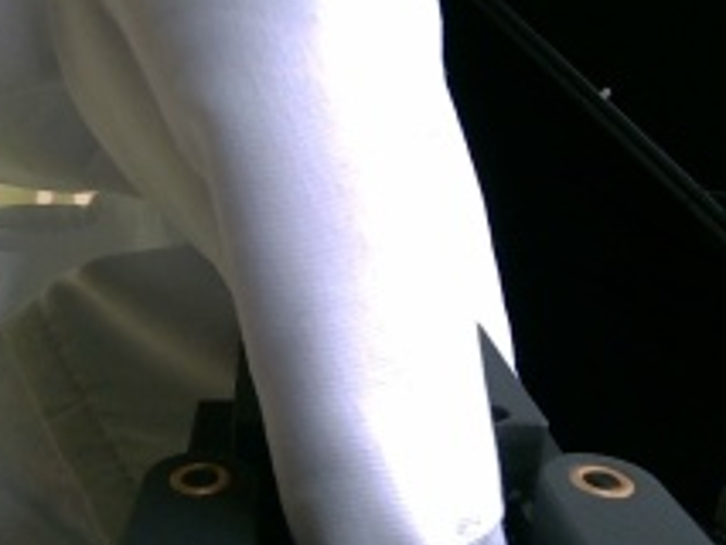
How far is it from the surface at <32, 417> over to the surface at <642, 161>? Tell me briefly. They're about 1365 millimetres apart.
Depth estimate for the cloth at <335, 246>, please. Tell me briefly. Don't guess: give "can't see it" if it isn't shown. 69 millimetres from the camera.
